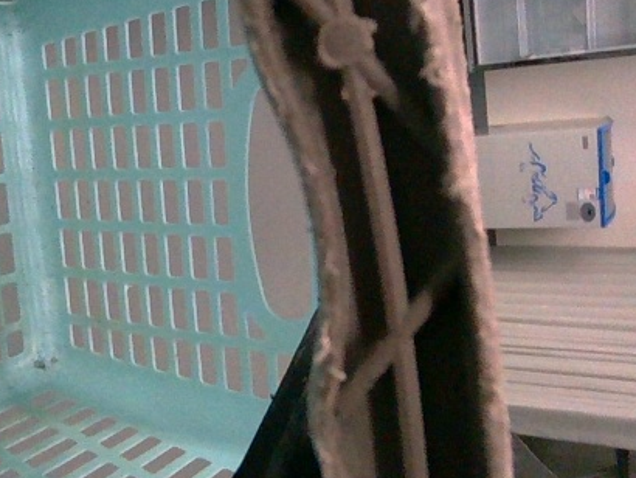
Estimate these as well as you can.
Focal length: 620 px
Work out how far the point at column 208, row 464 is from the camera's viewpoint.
approximately 291 millimeters

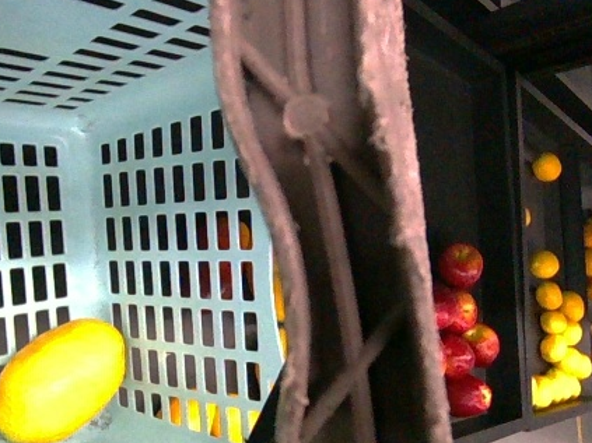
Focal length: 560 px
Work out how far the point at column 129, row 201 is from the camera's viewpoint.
approximately 333 millimeters

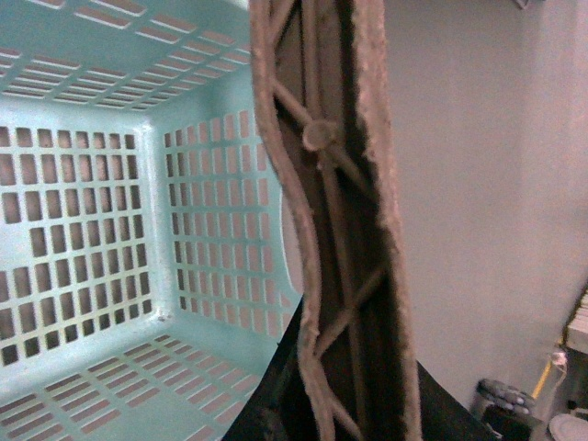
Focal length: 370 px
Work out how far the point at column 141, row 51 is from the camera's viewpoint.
approximately 221 millimeters

